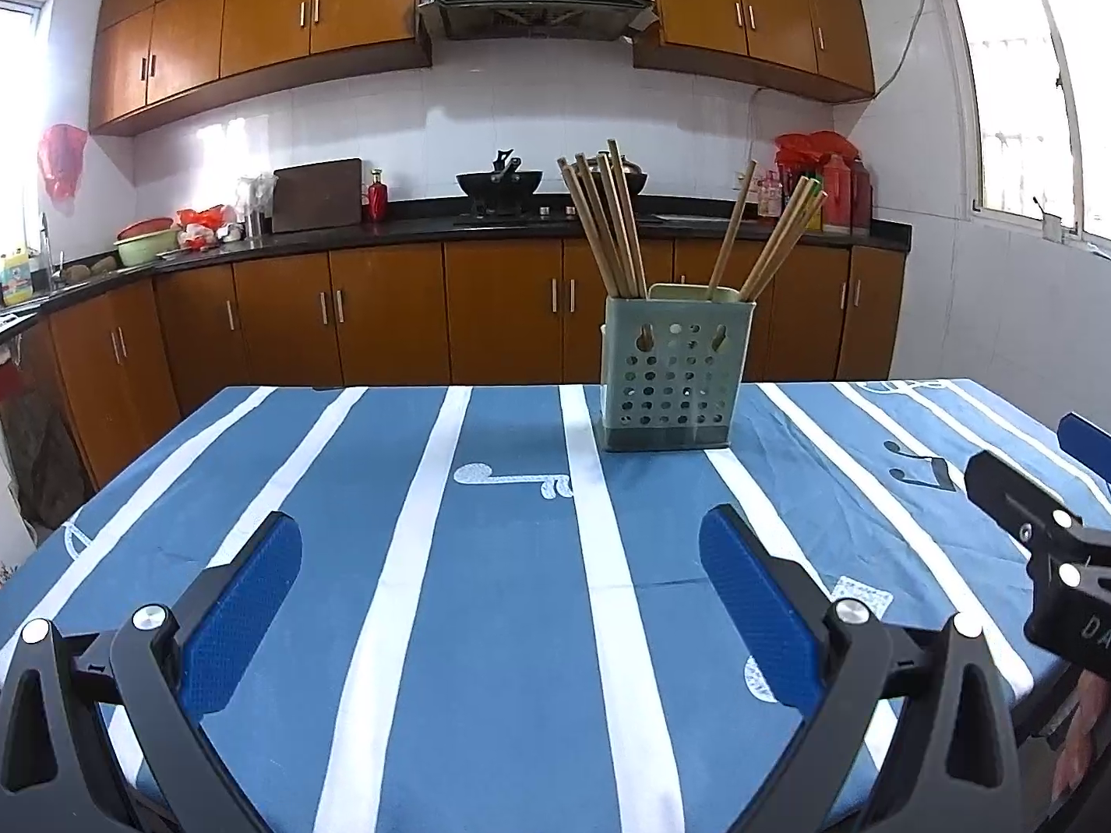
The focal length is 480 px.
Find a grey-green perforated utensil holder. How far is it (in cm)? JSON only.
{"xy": [673, 351], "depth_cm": 39.0}
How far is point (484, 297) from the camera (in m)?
1.521
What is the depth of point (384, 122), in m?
1.815
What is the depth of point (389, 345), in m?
1.566
